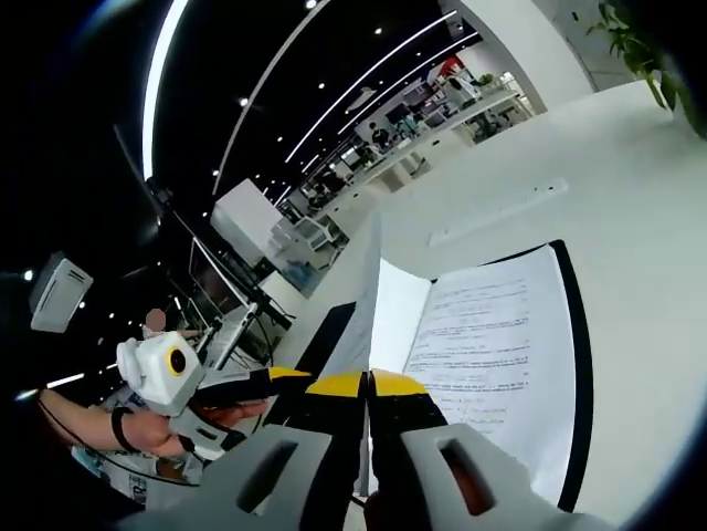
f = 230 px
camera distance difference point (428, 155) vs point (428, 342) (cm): 179
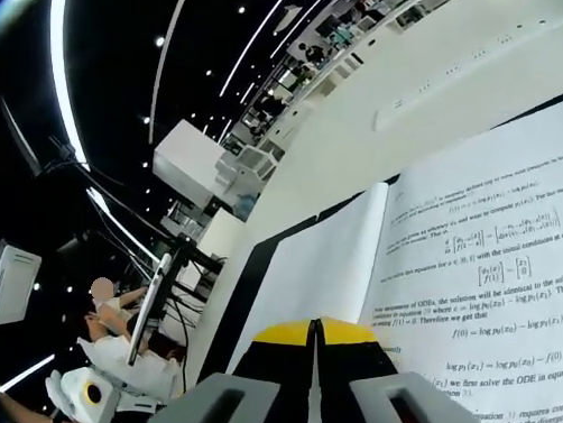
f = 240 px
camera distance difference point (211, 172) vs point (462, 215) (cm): 424
